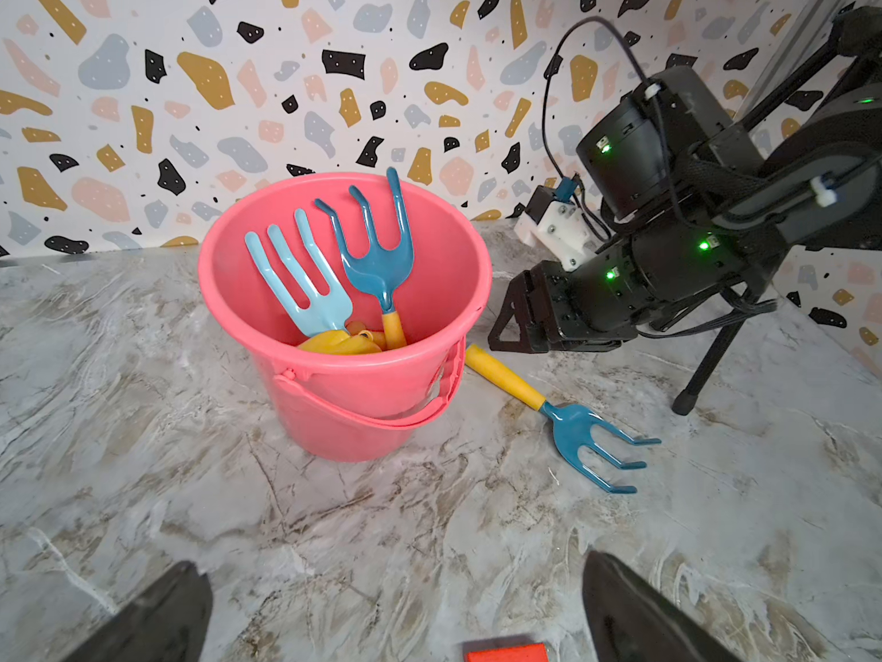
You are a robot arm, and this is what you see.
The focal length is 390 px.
Lining my fingers up with the bucket at 346,411 takes a sideways move of 1.3 inches left.
Projected onto the approach axis, the distance from the fingertips to the bucket at 346,411 comes to 5.7 inches.
